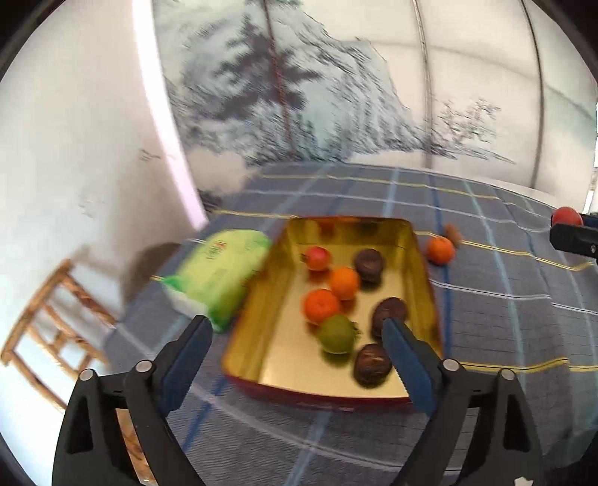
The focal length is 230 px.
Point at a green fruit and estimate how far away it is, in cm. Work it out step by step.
Location: (336, 334)
Edges: (324, 352), (352, 321)
Span in pixels = √((352 - 324)² + (352 - 321)²) = 42 px
Real span ≈ 3.8 cm
Distance = focal length × real span / span in pixels = 230 × 3.8 / 42 = 20.8 cm
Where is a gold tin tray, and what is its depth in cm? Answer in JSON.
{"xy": [262, 329], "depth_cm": 23.9}
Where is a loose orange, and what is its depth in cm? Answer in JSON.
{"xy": [441, 249], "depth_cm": 26.4}
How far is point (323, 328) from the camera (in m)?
0.203
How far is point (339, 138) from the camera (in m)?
0.715
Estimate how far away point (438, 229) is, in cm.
34.3
